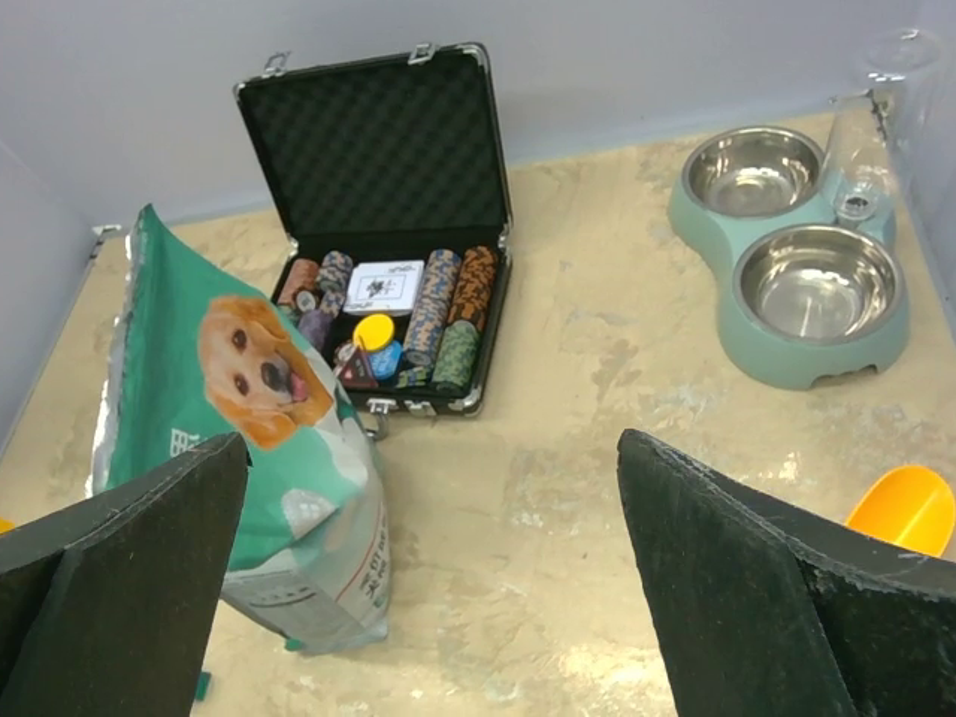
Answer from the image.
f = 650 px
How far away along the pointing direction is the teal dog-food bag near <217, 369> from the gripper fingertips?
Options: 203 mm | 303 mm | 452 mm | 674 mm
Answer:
203 mm
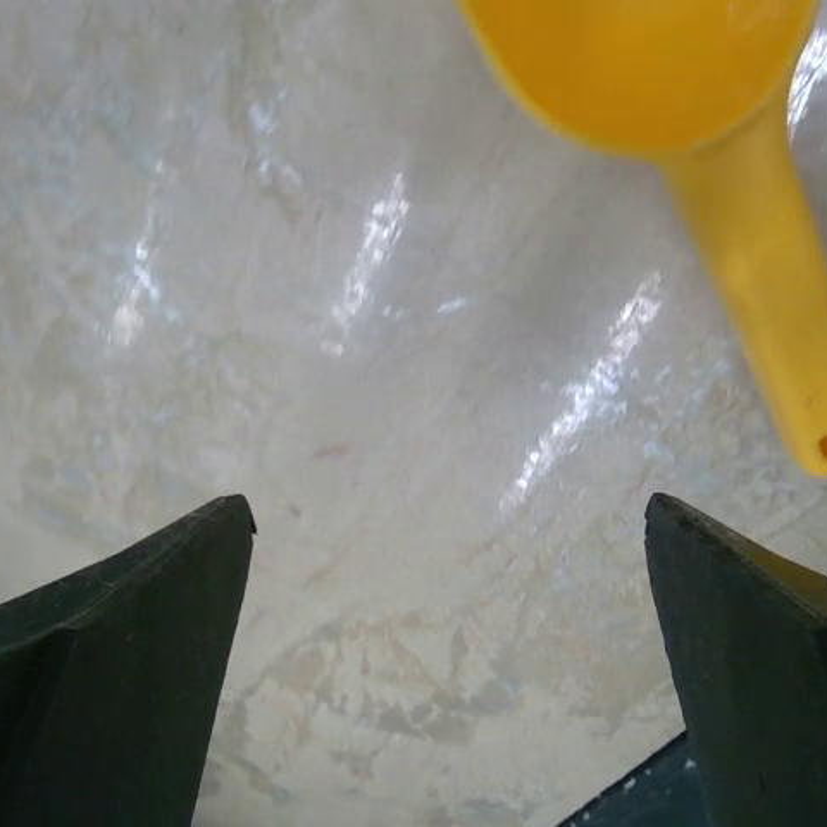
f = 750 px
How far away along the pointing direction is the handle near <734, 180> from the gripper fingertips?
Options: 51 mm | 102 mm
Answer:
51 mm
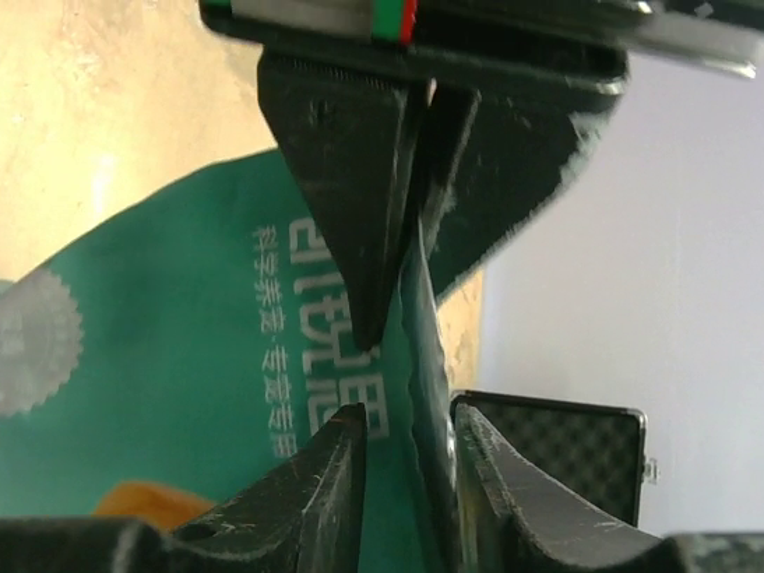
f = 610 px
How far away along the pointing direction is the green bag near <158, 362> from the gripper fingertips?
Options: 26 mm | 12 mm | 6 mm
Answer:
26 mm
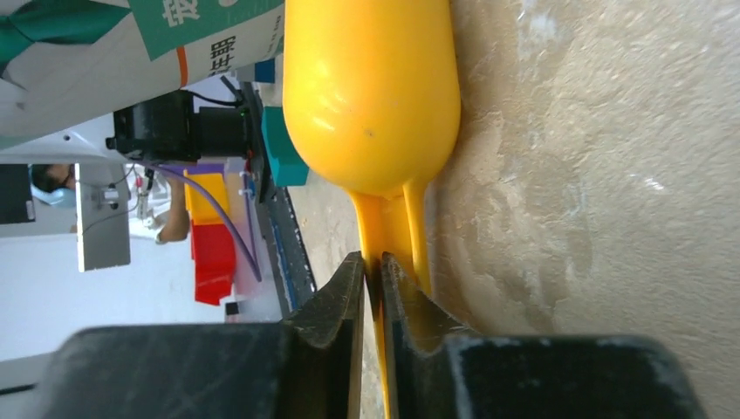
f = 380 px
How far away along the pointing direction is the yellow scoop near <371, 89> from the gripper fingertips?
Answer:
21 mm
